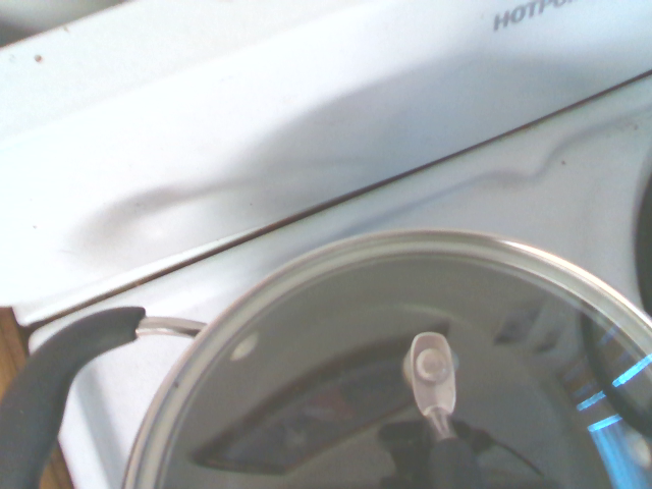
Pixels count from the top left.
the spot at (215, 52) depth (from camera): 17.7 centimeters
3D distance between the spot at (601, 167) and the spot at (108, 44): 23.4 centimeters
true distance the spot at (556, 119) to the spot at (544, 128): 0.8 centimeters
